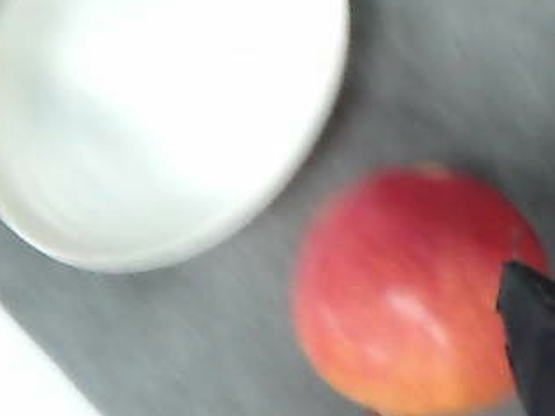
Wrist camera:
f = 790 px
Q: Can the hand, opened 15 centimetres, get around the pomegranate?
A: yes
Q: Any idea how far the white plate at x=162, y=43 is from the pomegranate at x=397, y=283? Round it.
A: 19 centimetres
